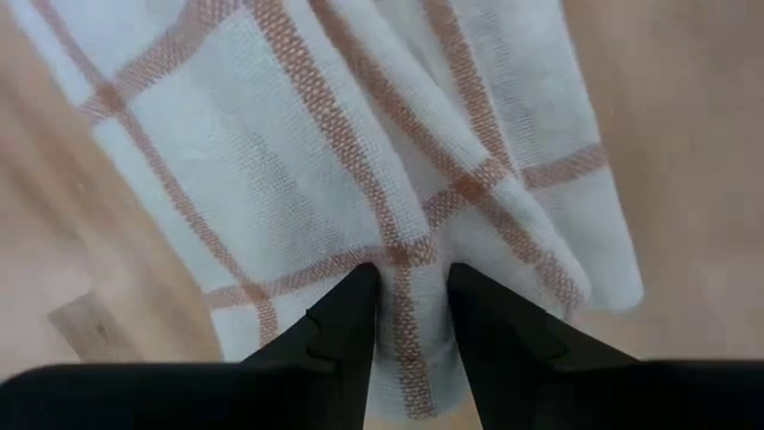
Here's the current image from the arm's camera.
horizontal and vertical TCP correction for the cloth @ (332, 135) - 2.2 cm left; 4.0 cm up
